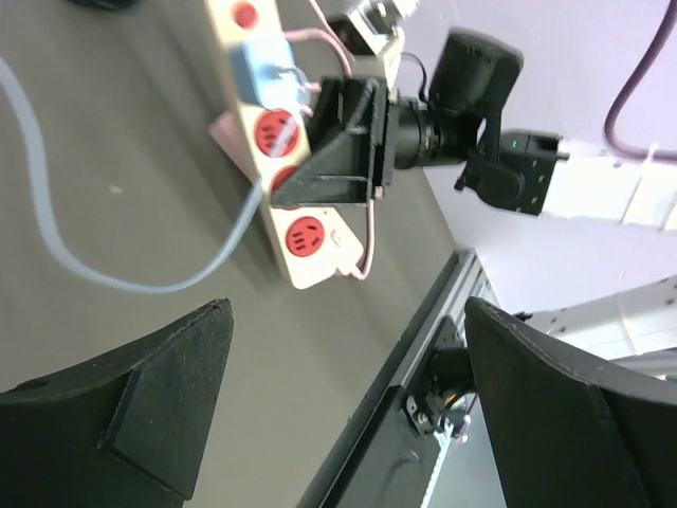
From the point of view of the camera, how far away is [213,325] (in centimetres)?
13.0

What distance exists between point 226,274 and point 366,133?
167mm

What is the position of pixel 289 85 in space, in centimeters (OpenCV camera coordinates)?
(-3.5, -10.9, 26.4)

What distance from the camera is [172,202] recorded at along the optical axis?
33.4 centimetres

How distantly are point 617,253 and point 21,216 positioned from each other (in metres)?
0.803

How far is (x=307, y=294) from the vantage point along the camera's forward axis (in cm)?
42.9

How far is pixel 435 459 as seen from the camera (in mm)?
530

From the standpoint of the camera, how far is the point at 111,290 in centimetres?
28.1

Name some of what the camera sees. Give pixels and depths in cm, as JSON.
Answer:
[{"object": "strip", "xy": [299, 235], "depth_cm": 34.8}]

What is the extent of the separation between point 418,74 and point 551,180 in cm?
43.8

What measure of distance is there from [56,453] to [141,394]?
0.024m

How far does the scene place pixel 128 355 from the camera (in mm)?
93

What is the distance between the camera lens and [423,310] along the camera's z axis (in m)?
0.612

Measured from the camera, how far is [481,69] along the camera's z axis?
13.10 inches

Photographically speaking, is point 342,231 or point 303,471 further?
point 342,231

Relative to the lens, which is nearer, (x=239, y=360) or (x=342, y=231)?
(x=239, y=360)

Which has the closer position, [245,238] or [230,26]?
[230,26]

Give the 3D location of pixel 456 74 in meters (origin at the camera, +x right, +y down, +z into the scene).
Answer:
(0.094, -0.150, 0.343)
